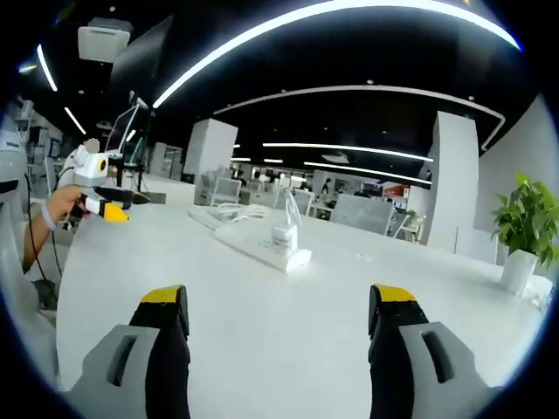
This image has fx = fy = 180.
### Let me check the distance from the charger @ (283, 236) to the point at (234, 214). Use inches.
14.9 inches

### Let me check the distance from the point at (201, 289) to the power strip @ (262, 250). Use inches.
5.8 inches

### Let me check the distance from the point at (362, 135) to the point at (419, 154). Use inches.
59.9 inches

